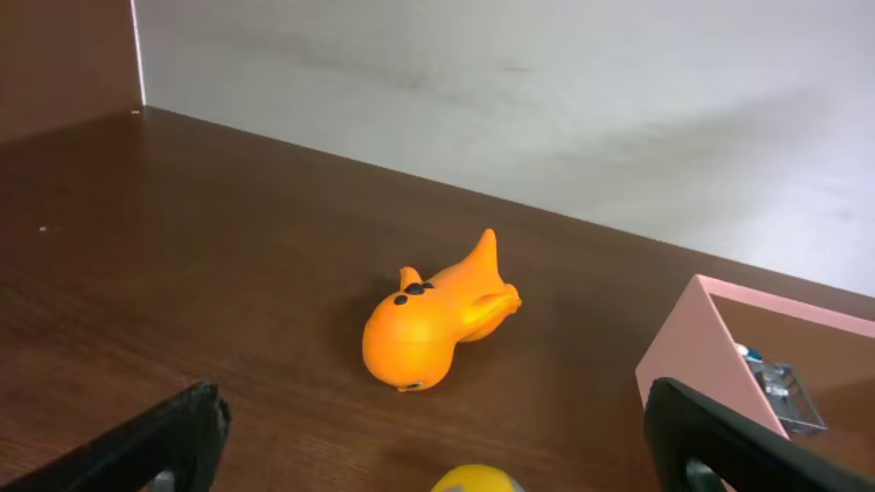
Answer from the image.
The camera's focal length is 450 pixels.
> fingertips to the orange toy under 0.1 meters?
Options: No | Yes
No
